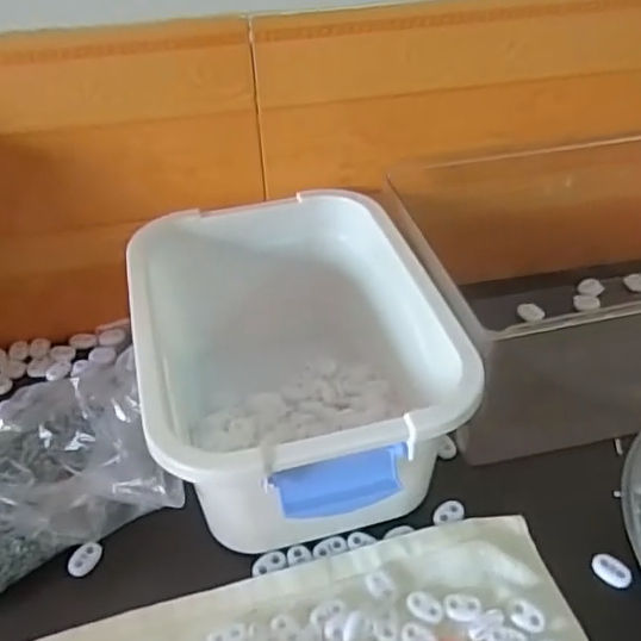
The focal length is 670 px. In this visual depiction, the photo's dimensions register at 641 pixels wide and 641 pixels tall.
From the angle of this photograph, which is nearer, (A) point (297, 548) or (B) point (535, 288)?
(A) point (297, 548)

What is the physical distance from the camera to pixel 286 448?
0.34 m

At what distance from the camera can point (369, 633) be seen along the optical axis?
1.231 ft

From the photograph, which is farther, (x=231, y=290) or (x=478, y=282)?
(x=478, y=282)

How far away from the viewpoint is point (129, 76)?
46.3 cm

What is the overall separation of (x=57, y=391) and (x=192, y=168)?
198 millimetres

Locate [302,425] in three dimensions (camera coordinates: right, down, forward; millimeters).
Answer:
(-13, 76, 477)

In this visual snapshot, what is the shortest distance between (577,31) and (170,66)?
0.993 feet

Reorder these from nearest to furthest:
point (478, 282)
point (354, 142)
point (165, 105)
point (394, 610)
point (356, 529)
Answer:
point (394, 610) < point (356, 529) < point (165, 105) < point (354, 142) < point (478, 282)

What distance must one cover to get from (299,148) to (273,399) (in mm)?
197

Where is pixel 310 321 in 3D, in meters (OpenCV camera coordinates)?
(-0.008, 0.000, 0.547)

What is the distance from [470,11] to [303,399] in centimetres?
31.0

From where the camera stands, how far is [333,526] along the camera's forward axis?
0.42 meters

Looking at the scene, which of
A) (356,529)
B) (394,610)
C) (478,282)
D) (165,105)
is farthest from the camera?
(478,282)

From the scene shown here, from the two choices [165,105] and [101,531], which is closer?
[101,531]

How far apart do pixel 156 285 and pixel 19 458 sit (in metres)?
0.15

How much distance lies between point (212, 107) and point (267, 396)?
0.719ft

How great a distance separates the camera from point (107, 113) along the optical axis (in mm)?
476

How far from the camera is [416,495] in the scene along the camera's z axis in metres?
0.44

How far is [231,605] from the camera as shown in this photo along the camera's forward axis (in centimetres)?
39.7

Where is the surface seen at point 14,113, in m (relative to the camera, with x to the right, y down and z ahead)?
(-0.210, -0.142, 0.458)

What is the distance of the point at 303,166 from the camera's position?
0.53 meters

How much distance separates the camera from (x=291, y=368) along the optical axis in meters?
0.55
